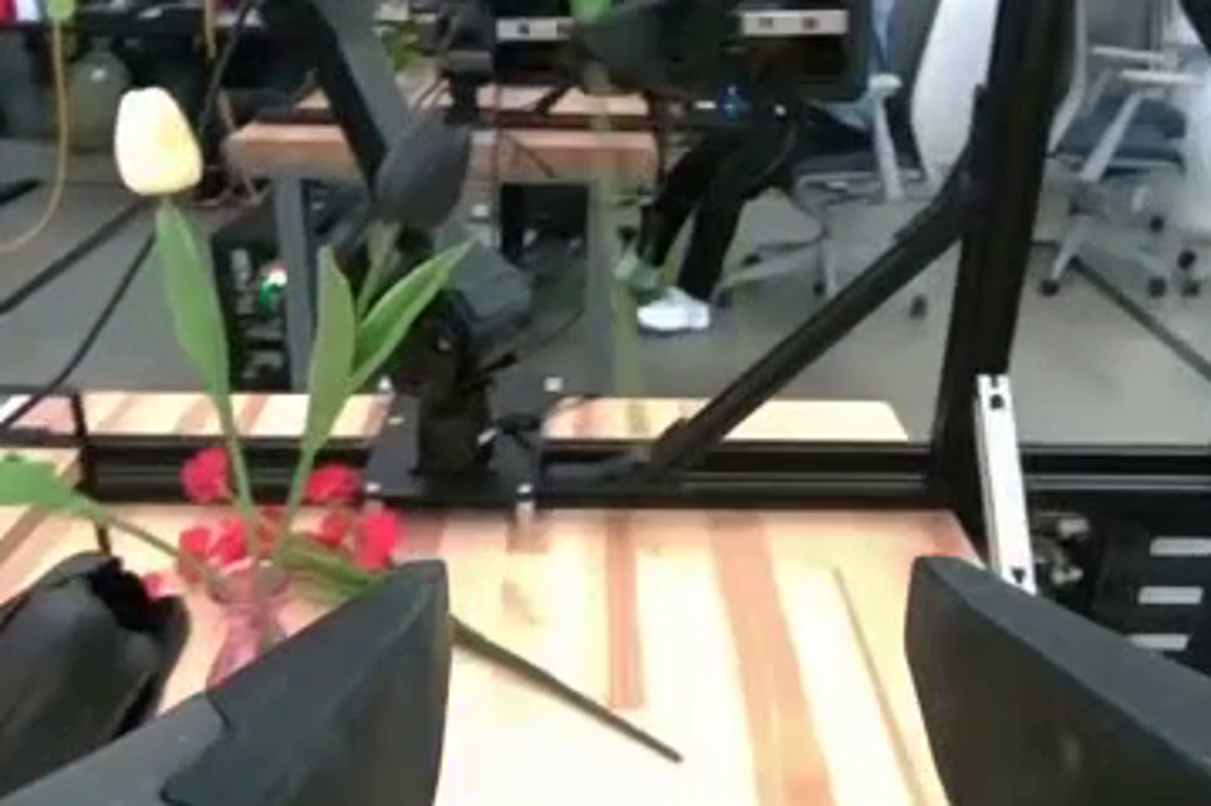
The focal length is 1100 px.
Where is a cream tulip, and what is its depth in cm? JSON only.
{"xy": [153, 136], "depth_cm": 47.0}
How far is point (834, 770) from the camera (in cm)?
55.4
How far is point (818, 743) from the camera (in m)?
0.572
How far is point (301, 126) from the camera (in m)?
2.004
